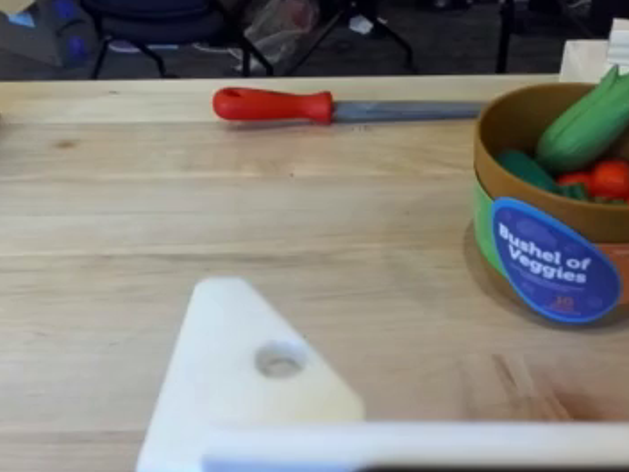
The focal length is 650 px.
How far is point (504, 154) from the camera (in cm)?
40.2
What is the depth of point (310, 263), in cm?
43.7
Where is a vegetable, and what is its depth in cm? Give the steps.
Location: (594, 120)
Edge pixels: (578, 100), (614, 140)
Size in the image = sqrt((614 - 578)^2 + (140 - 100)^2) = 54 px
Real size: about 3.3 cm
Distance from the camera = focal length * real size / size in the image = 650 * 3.3 / 54 = 39.7 cm
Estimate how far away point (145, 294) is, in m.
0.416
